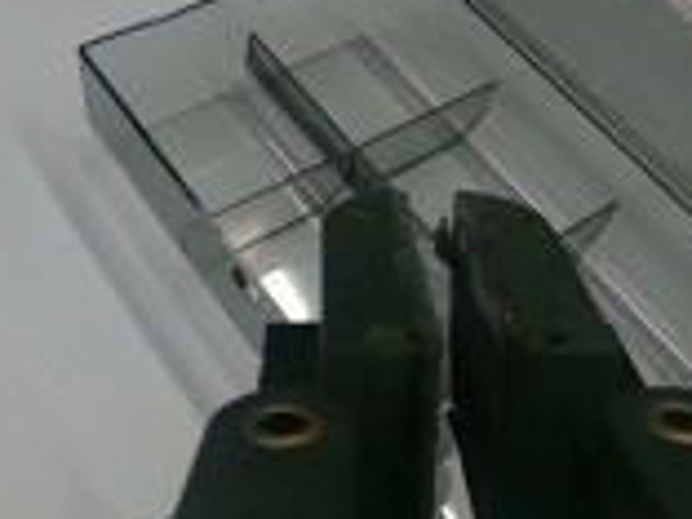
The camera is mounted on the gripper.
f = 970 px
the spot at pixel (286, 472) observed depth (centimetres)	6.9
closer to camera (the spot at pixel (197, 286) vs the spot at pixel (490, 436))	spot at pixel (490, 436)
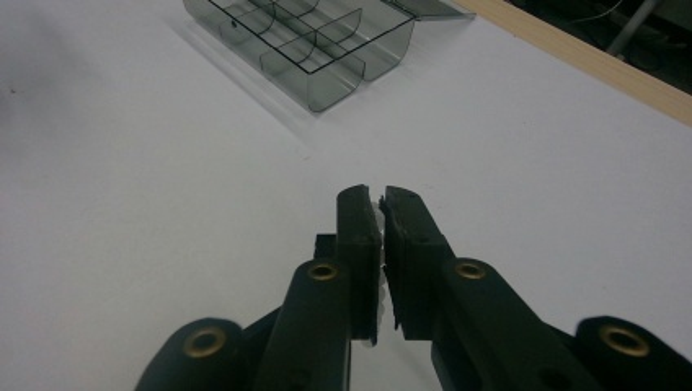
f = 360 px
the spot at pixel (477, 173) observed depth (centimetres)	26.3
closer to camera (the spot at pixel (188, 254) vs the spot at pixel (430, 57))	spot at pixel (188, 254)
